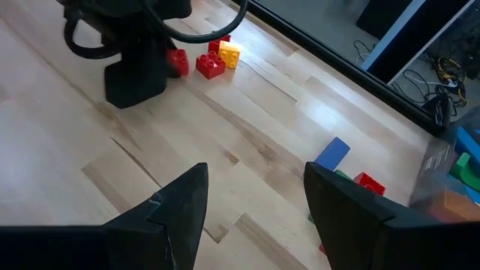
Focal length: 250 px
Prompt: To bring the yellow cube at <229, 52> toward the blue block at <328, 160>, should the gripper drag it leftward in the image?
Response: No.

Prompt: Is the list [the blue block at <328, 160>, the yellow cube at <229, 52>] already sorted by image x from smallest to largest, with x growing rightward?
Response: No.

